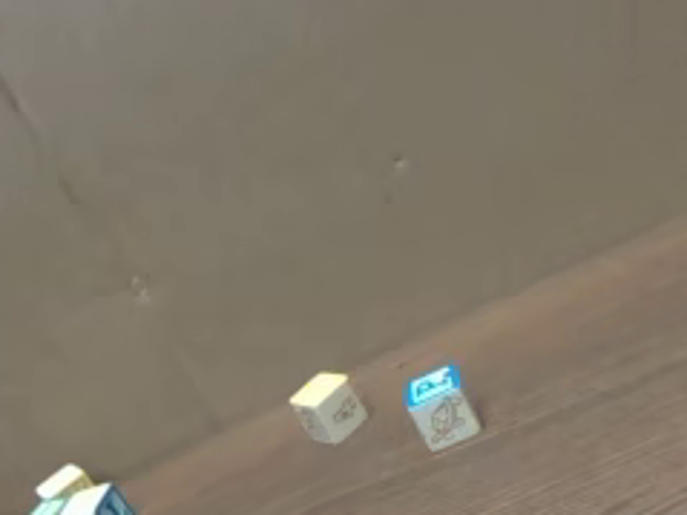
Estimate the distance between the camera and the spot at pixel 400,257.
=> 624 mm
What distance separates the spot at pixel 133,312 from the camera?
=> 635 mm
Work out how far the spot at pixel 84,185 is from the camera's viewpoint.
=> 607 mm
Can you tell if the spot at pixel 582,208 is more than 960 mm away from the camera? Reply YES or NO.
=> NO
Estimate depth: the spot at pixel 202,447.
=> 646 mm
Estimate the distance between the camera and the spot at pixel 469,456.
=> 475 mm
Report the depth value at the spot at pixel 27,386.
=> 654 mm
